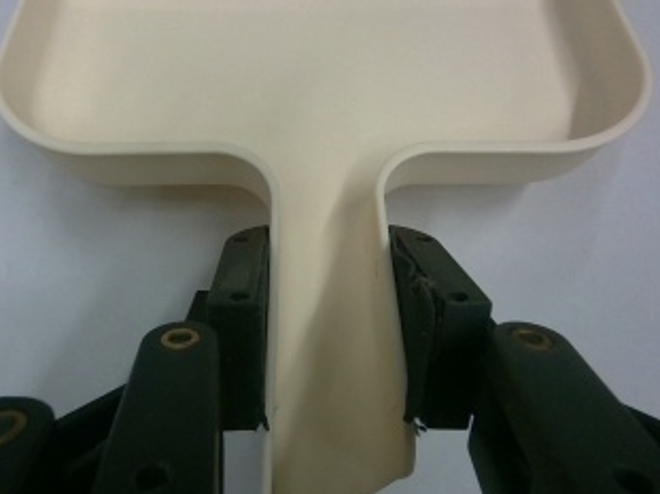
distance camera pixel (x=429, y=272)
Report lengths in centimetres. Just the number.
7.6
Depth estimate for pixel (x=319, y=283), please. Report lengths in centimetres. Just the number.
9.6
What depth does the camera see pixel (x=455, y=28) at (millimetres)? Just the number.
134
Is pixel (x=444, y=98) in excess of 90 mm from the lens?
yep
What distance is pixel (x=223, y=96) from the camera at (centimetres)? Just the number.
12.0
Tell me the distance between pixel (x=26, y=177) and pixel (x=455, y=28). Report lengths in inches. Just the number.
5.4
